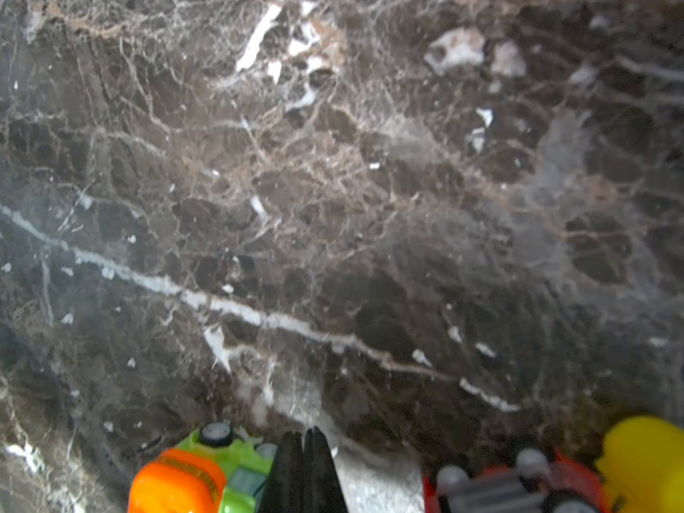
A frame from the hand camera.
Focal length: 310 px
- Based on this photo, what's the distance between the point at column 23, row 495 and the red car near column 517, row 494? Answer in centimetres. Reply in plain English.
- In the real scene, the point at column 23, row 495 and the red car near column 517, row 494 are separated by 24 centimetres, point to point.
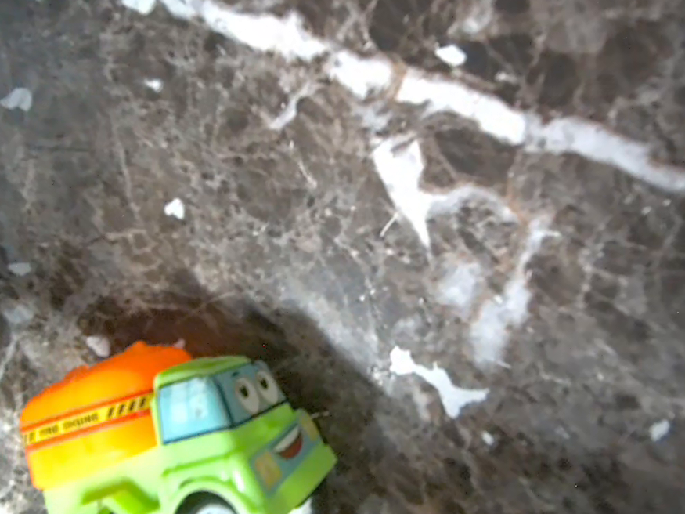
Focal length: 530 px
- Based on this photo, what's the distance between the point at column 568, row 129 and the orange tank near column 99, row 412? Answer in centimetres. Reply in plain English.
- In the real scene, the point at column 568, row 129 and the orange tank near column 99, row 412 are separated by 9 centimetres, point to point.
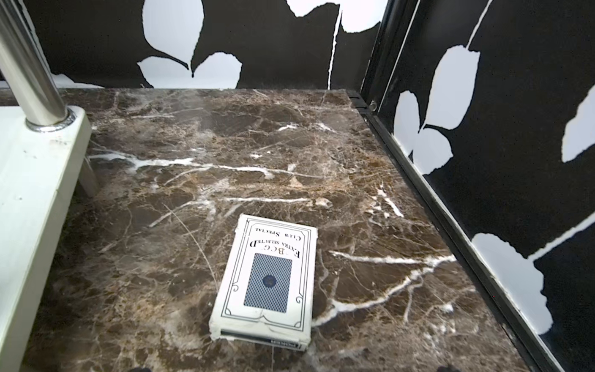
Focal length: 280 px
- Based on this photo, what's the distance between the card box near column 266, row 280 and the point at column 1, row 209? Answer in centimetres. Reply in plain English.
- In the real scene, the card box near column 266, row 280 and the point at column 1, row 209 are separated by 16 centimetres, point to point.
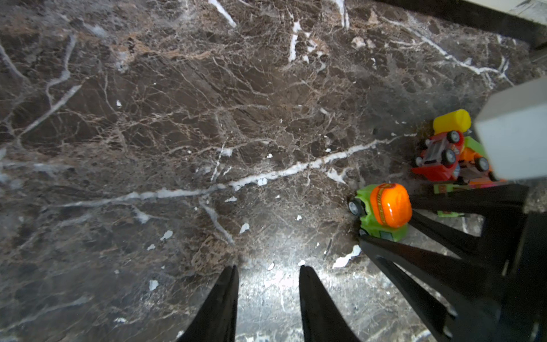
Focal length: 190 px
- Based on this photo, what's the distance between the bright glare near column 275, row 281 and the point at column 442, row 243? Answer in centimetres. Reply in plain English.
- In the real scene, the bright glare near column 275, row 281 and the point at column 442, row 243 are separated by 14 centimetres, point to point.
